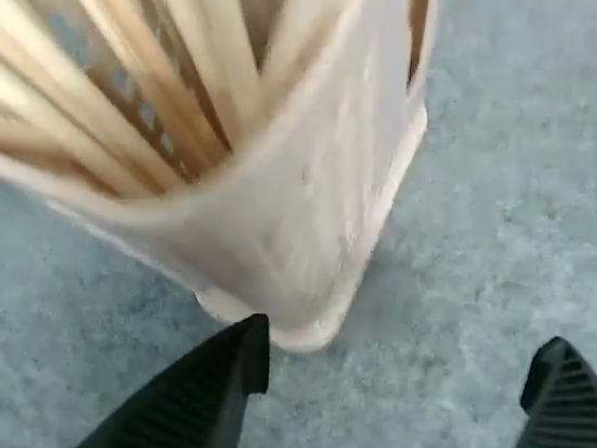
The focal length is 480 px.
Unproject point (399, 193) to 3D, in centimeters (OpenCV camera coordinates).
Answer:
(4.8, -1.5, 23.3)

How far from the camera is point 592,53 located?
9.68 inches

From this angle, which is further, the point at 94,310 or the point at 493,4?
the point at 493,4

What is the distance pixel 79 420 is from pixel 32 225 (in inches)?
4.17

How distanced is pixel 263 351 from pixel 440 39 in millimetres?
212

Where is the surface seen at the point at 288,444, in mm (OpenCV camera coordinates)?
(-4, 90, 197)

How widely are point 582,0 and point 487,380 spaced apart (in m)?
0.21

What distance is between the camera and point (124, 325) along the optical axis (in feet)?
0.75

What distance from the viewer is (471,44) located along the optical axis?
25.9 cm

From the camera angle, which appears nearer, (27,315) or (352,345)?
(352,345)

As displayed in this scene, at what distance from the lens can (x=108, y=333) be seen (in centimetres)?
22.8

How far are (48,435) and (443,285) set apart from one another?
7.36 inches

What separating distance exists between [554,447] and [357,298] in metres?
0.14

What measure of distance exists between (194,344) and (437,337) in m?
0.11

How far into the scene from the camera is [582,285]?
0.20m

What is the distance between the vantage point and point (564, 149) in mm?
228

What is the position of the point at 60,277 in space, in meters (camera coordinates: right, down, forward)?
(-0.119, 0.027, 0.244)

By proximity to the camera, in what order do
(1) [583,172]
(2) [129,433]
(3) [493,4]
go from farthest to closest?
(3) [493,4] → (1) [583,172] → (2) [129,433]

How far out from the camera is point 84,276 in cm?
24.2

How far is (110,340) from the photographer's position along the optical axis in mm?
227

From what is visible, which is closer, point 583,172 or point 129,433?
point 129,433

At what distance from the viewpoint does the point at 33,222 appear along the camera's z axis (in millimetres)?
259

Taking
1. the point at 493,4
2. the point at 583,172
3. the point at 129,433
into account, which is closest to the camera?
the point at 129,433
